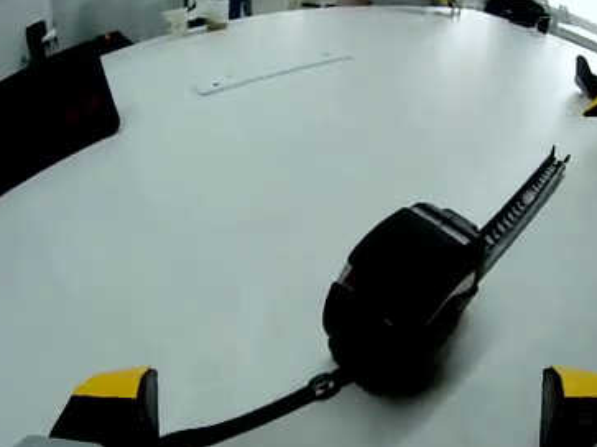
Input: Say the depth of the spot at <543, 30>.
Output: Somewhere near 133.2 centimeters.
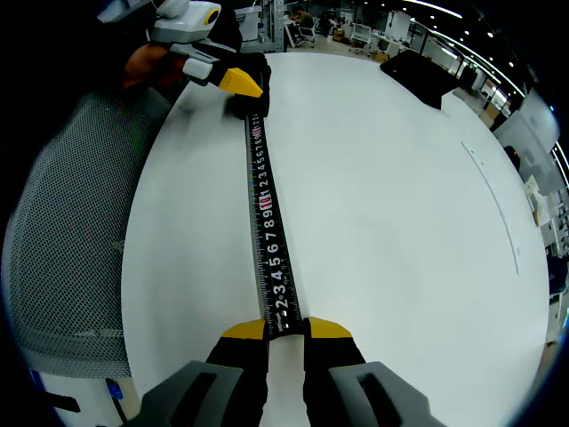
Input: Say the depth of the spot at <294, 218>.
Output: Somewhere near 16.1 centimeters.
